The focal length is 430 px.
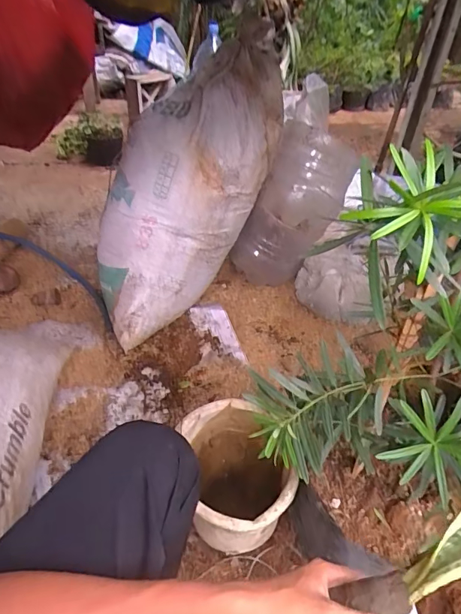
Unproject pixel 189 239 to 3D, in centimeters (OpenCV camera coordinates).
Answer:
(-10.0, -16.4, 104.2)

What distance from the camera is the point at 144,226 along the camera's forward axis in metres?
1.009

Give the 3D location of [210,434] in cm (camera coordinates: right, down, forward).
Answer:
(-3.8, 24.4, 81.3)

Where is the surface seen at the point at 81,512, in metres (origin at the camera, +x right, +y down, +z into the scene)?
(-0.149, 0.205, 0.427)

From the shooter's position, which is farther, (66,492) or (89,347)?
(89,347)

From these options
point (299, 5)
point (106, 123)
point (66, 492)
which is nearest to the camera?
point (66, 492)

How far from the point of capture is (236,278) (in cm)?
133.4

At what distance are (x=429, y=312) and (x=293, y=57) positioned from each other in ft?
7.468

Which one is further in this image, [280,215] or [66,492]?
[280,215]

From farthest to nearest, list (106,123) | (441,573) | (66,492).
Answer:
(106,123) → (66,492) → (441,573)

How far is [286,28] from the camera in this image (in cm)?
222.2

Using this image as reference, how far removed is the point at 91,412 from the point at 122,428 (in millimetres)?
508

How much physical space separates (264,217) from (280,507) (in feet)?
2.473

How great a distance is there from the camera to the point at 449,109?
7.992 feet

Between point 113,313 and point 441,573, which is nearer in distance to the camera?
point 441,573

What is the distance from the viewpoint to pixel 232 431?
0.824 m

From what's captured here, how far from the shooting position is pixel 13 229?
4.471ft

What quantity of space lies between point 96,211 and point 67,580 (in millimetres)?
1313

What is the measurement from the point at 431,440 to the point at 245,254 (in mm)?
864

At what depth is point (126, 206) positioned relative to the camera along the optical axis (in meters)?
1.002

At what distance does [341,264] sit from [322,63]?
1.661 meters

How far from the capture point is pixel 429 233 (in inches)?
11.43

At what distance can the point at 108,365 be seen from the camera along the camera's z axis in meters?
1.037
